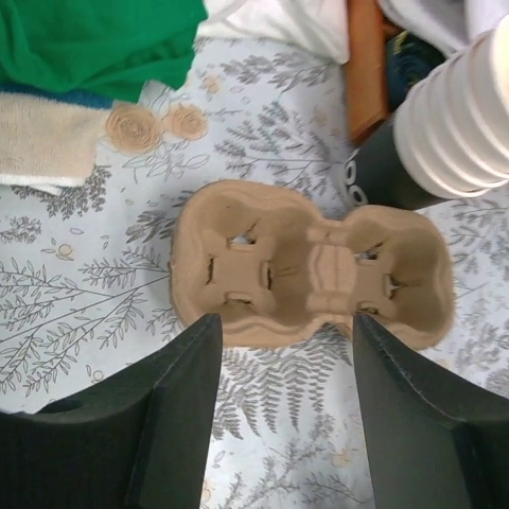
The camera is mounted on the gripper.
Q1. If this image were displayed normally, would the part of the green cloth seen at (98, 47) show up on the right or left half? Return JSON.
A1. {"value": "left"}

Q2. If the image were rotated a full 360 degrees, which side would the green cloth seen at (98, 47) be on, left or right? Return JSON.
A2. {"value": "left"}

